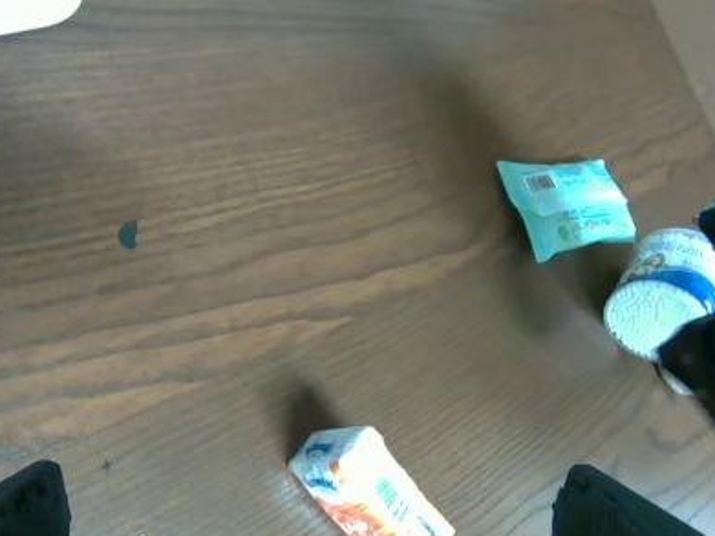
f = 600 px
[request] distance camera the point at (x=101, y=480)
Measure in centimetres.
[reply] ~25.3 centimetres
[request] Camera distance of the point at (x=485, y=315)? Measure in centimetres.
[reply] ~43.2 centimetres
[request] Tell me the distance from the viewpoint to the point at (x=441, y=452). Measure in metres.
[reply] ~0.371 metres
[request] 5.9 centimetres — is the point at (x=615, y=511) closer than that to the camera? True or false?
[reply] false
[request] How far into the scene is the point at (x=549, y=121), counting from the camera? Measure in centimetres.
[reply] ~55.8 centimetres
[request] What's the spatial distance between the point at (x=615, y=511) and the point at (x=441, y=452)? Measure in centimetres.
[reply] ~30.5 centimetres
